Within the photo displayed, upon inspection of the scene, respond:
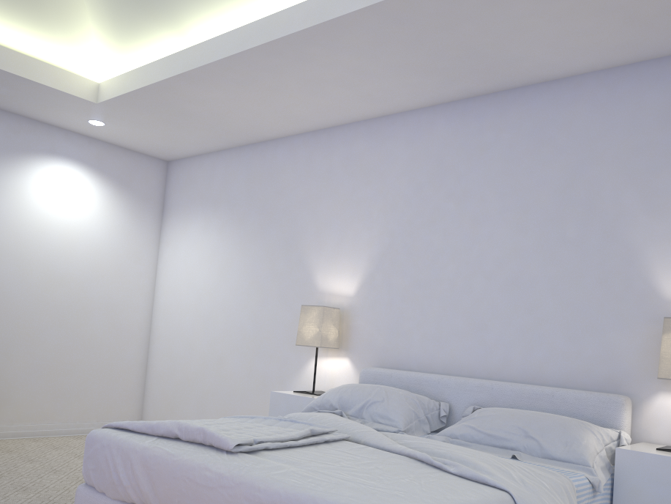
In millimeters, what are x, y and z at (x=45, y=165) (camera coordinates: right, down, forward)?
(-2329, -688, 5199)

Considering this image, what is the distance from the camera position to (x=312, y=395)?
4125 mm

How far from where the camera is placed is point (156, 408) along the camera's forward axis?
564cm

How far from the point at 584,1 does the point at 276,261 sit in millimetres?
2778

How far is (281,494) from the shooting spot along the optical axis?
6.13 feet

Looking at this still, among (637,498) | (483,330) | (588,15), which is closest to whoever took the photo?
(637,498)

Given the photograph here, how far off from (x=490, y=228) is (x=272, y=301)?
1.83m

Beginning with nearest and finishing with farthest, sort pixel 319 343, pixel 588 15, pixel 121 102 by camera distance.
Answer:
1. pixel 588 15
2. pixel 319 343
3. pixel 121 102

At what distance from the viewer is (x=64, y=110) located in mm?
4882

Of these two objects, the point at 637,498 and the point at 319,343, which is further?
the point at 319,343

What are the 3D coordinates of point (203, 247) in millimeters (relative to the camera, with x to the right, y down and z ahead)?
(-1129, -40, 5542)

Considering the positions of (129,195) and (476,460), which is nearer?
(476,460)

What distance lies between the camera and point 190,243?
567 centimetres

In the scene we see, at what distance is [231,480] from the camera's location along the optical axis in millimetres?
2011

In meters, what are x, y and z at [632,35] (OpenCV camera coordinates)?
(1.40, -1.01, 3.16)

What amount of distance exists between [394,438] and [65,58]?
3.50 metres

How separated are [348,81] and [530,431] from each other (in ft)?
7.37

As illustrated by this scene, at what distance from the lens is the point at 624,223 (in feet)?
10.9

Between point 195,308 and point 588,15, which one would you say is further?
point 195,308

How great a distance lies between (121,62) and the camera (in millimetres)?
4595

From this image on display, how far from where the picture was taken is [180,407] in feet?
17.8

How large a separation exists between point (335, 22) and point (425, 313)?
1760mm

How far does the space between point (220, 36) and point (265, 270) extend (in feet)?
6.00
